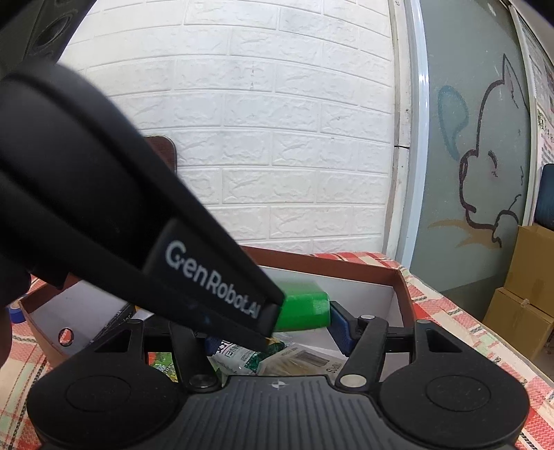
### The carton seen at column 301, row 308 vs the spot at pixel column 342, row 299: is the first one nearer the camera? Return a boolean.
true

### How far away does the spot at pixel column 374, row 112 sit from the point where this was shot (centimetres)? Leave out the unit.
48.7

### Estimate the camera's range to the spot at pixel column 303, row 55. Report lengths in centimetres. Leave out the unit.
41.0

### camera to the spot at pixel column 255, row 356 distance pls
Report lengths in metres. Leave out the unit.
0.203

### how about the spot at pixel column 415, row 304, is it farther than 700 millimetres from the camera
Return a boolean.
false

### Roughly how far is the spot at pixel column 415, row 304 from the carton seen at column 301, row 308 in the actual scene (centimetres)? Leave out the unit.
27.5

